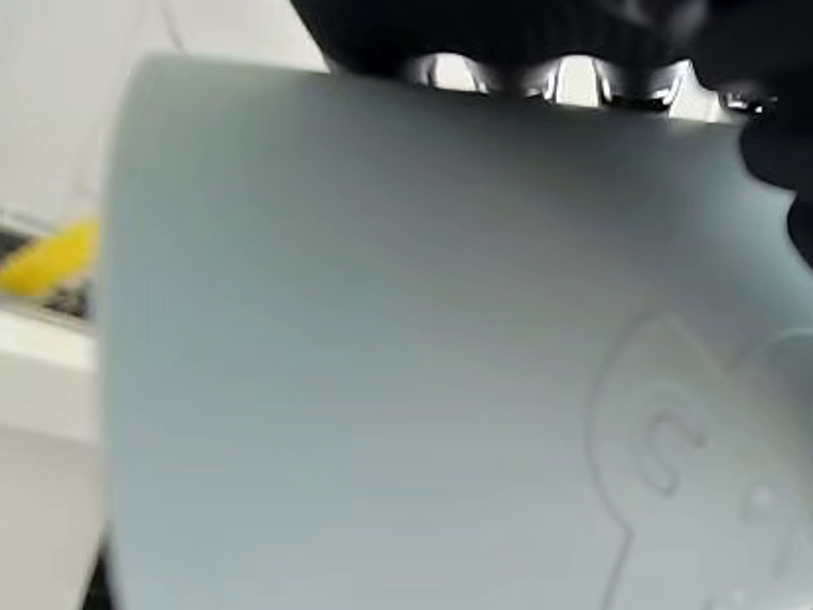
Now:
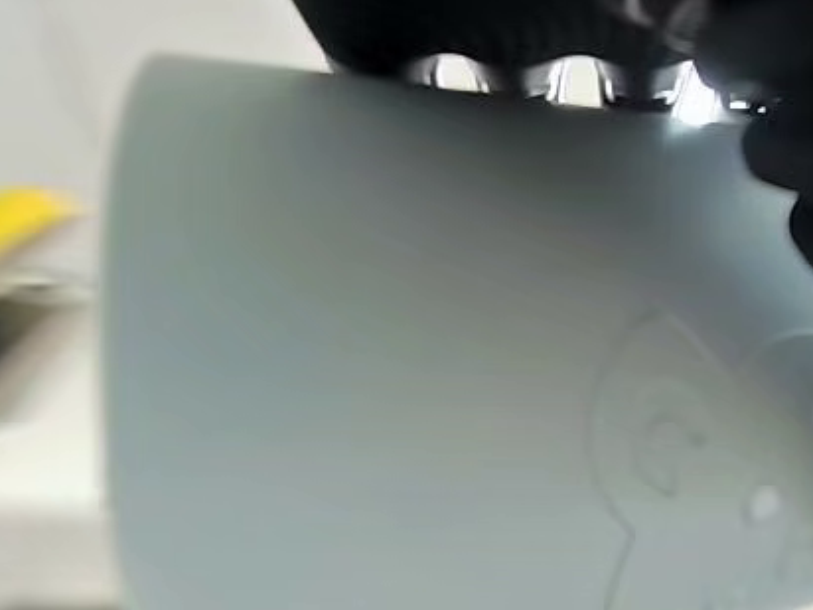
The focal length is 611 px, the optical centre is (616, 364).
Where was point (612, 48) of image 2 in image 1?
on the gripper
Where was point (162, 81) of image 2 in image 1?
on the gripper
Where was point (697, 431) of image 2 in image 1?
moved
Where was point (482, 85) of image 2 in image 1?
on the gripper
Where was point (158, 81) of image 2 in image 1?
on the gripper
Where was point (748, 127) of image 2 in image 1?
on the gripper
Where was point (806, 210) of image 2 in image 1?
on the gripper
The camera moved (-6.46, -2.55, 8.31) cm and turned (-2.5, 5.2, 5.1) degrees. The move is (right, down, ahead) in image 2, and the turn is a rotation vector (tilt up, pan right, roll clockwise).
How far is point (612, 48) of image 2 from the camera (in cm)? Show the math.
Match in image 1: it moves with the camera, so can't triangulate
Estimated depth ≈ 8.2 cm
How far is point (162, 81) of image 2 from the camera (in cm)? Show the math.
Match in image 1: it moves with the camera, so can't triangulate
Estimated depth ≈ 6.5 cm
